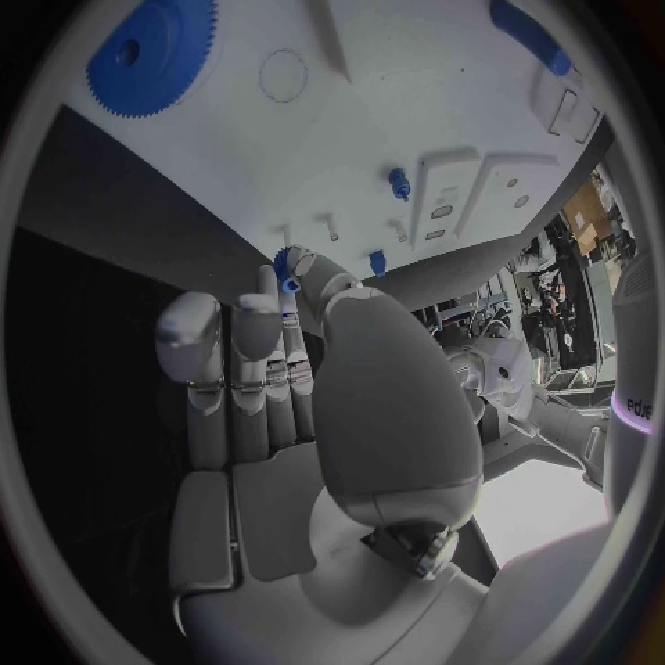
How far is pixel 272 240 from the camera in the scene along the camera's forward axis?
0.163 m

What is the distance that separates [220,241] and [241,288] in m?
0.091

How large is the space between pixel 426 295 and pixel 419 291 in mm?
63

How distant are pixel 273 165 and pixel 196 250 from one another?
4.12 inches

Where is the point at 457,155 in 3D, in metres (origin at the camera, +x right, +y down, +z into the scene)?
(0.101, -0.109, 0.099)

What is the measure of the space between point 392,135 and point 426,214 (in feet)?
0.280

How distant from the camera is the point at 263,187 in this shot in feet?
0.364

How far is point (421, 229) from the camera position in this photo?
0.585 ft

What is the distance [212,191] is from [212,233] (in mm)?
43

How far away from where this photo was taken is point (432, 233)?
186 mm

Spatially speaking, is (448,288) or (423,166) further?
(448,288)

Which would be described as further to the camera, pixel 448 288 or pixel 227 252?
pixel 448 288

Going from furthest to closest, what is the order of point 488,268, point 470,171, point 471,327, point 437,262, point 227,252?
point 471,327, point 488,268, point 437,262, point 227,252, point 470,171

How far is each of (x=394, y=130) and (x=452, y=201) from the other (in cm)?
9.5

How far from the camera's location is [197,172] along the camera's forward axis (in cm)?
8.2

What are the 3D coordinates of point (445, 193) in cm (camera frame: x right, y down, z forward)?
(10.5, -10.0, 13.1)

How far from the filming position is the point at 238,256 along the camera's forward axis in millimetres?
176

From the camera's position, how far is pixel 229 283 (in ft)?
0.704

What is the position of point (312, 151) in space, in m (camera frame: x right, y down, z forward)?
(-0.010, -0.090, 0.096)

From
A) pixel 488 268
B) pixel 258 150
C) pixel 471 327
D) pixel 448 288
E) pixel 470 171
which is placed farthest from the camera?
pixel 471 327

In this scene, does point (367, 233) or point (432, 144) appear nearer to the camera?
point (432, 144)

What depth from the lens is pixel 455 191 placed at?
5.07 inches

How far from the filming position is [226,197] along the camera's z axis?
107 millimetres
